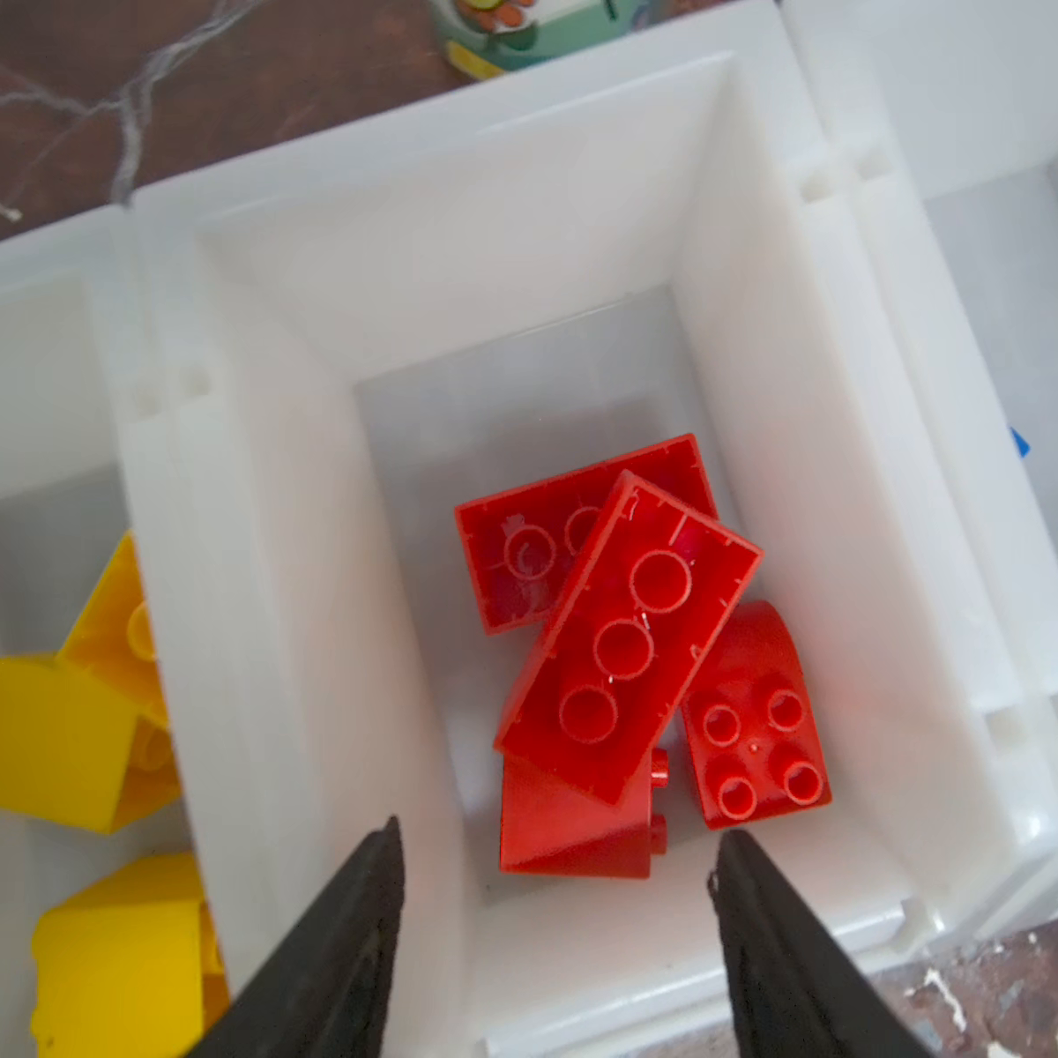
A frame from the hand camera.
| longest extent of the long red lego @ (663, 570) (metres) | 0.063 |
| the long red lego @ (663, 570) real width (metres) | 0.033 |
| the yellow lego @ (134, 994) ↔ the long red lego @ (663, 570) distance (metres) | 0.151 |
